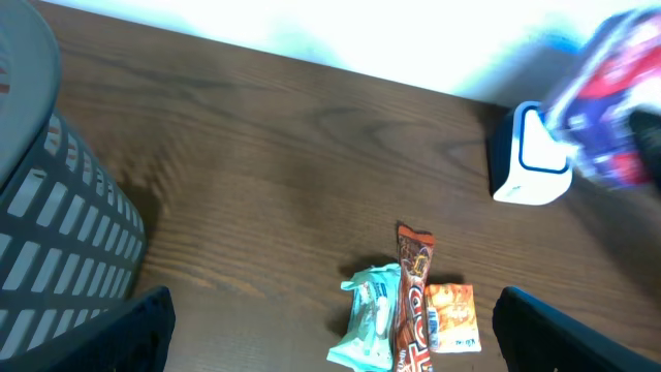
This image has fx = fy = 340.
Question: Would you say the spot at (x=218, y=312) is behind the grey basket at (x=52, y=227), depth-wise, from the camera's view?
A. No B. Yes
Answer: B. Yes

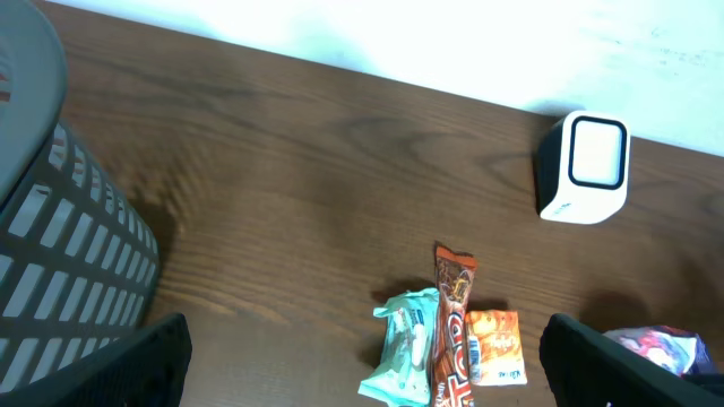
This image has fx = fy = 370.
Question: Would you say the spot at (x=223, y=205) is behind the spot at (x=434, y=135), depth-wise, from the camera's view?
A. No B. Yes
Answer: A. No

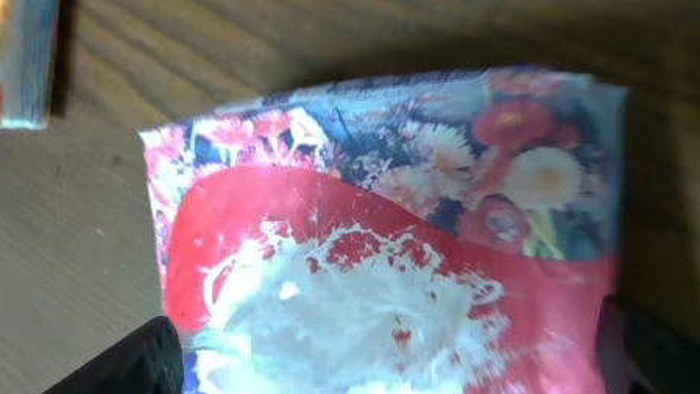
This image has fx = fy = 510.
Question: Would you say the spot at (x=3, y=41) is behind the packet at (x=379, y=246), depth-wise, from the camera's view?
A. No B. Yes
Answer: B. Yes

